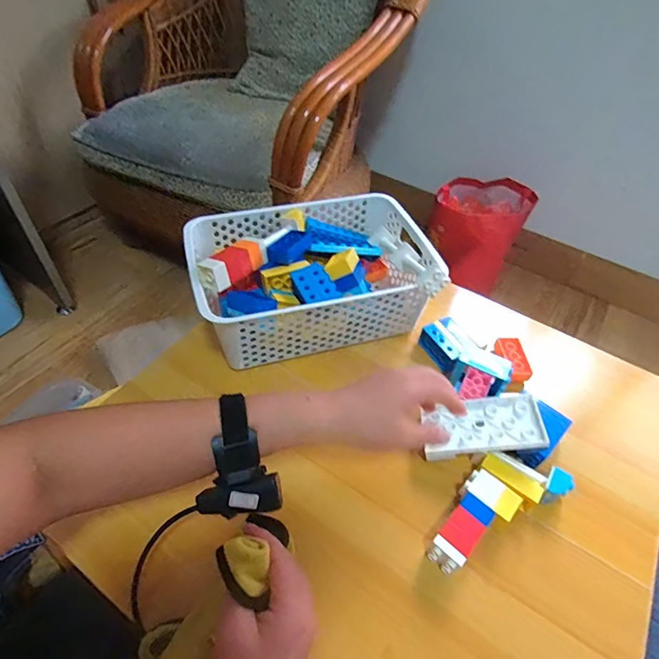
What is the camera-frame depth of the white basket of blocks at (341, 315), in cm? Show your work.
Edges: (195, 304), (437, 251)
Physical size across the view ~ 34.0 cm
Size in pixels = sqrt((437 - 195)**2 + (304 - 251)**2) = 248 px
Focal length ~ 430 px
Distance from the camera = focal length * physical size / size in pixels = 430 * 34.0 / 248 = 59.0 cm
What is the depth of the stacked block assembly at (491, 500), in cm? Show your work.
Edges: (524, 464), (429, 559)
Physical size across the view ~ 13.7 cm
Size in pixels = sqrt((524 - 429)**2 + (559 - 464)**2) = 134 px
Distance from the camera = focal length * physical size / size in pixels = 430 * 13.7 / 134 = 44.0 cm
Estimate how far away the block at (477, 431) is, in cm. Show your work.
Edges: (423, 448), (547, 433)
Physical size across the view ~ 14.2 cm
Size in pixels = sqrt((547 - 423)**2 + (448 - 433)**2) = 125 px
Distance from the camera = focal length * physical size / size in pixels = 430 * 14.2 / 125 = 48.8 cm
